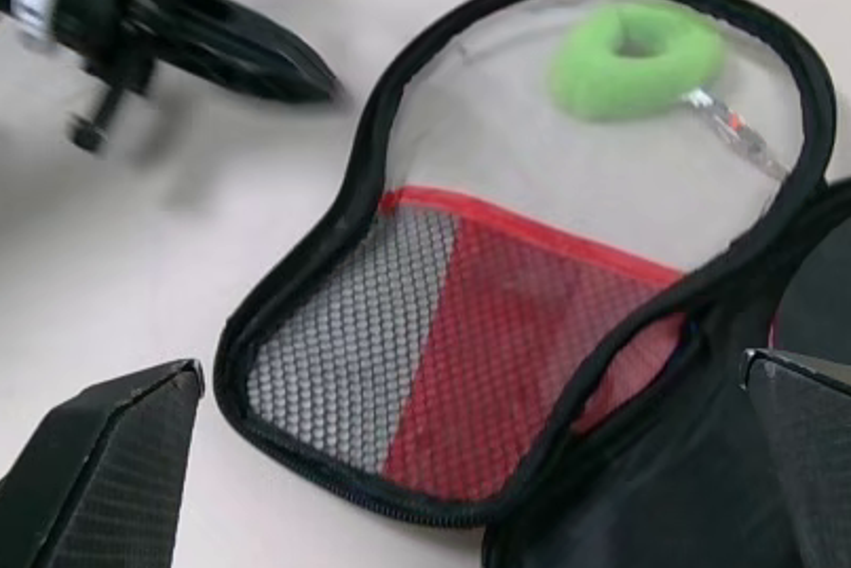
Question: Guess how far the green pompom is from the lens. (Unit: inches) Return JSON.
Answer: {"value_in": 13.2}

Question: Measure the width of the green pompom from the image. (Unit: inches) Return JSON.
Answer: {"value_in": 2.6}

